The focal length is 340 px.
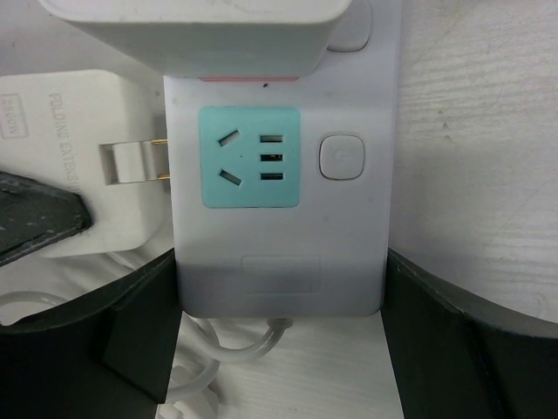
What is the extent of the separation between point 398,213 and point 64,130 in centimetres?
13.0

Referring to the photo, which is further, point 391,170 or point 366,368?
point 366,368

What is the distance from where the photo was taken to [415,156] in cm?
13.9

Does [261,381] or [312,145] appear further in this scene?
[261,381]

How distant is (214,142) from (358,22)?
0.193 ft

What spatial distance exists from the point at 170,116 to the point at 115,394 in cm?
8.2

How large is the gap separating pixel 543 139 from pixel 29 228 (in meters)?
0.183

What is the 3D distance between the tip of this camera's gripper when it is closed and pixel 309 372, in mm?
70

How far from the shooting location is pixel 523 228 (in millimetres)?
129

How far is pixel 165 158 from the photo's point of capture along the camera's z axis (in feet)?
0.437

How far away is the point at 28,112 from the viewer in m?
0.114

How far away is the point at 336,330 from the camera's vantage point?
166mm

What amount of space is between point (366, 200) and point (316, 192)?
0.018 metres

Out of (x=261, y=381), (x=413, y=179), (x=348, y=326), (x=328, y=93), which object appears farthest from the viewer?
(x=261, y=381)

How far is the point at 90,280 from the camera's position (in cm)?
22.7

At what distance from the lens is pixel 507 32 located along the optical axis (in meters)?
0.120

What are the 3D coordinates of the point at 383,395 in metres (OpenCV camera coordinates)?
(0.047, 0.087, 0.163)

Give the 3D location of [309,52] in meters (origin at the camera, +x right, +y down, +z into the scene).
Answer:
(0.006, -0.039, 0.082)

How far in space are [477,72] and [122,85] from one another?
0.417ft

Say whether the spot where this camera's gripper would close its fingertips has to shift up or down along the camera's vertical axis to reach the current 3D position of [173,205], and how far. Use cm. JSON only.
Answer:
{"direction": "up", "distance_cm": 2.1}

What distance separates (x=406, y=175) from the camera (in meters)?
0.141

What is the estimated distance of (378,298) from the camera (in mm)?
127

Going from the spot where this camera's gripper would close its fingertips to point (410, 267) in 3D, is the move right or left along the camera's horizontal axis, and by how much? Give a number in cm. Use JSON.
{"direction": "right", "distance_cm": 4.4}

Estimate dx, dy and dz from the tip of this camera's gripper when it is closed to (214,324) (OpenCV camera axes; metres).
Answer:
(-0.038, 0.042, 0.040)

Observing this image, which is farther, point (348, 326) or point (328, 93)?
point (348, 326)

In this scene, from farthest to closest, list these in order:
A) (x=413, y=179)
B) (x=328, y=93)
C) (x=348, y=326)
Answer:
(x=348, y=326) > (x=413, y=179) > (x=328, y=93)

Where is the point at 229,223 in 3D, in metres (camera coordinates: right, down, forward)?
(-0.020, 0.003, 0.120)
